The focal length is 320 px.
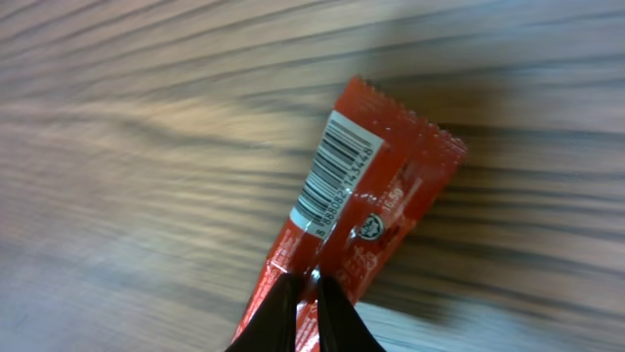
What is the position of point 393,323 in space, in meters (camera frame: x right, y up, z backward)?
(0.026, -0.045, -0.097)

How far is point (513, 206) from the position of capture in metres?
0.078

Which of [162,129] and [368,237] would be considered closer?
[368,237]

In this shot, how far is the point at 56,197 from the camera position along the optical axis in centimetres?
14.6

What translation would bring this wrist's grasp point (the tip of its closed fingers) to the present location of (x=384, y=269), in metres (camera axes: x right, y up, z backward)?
(0.022, 0.007, 0.001)

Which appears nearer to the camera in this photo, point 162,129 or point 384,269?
point 384,269

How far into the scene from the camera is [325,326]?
0.220 ft

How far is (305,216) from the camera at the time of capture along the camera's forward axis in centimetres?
8.9

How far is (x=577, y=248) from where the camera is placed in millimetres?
75

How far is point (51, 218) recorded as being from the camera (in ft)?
0.494

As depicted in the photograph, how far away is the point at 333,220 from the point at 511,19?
0.063 m

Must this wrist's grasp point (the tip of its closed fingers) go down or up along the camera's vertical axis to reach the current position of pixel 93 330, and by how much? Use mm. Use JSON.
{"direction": "down", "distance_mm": 44}

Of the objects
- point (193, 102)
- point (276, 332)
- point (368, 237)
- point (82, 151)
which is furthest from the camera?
point (82, 151)

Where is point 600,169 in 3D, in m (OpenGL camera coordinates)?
(0.065, 0.001, -0.070)

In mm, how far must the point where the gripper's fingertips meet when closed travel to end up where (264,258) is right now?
22

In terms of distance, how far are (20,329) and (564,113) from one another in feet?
0.903

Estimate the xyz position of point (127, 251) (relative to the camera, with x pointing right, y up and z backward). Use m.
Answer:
(-0.078, -0.033, -0.135)

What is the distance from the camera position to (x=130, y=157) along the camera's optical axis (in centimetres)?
12.3

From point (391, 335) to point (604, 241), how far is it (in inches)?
2.39

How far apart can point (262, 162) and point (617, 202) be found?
0.090 meters

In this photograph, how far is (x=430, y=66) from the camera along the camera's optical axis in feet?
0.257

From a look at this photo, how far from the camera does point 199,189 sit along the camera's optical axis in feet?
0.372

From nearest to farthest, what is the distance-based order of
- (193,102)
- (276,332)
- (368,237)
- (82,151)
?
(276,332), (368,237), (193,102), (82,151)

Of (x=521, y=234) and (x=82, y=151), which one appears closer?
(x=521, y=234)

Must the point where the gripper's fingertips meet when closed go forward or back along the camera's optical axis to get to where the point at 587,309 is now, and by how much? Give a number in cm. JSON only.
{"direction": "back", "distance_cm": 1.8}

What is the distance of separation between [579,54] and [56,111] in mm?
179

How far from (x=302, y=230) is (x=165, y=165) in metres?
0.061
